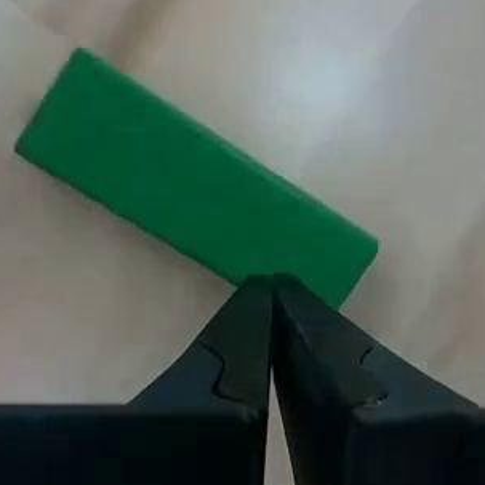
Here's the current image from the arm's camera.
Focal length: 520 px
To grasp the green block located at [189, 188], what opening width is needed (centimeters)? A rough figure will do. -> Maybe 2 centimeters.
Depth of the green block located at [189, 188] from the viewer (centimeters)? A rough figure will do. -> It's 10 centimeters away.
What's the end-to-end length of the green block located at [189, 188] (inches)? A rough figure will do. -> close to 3 inches
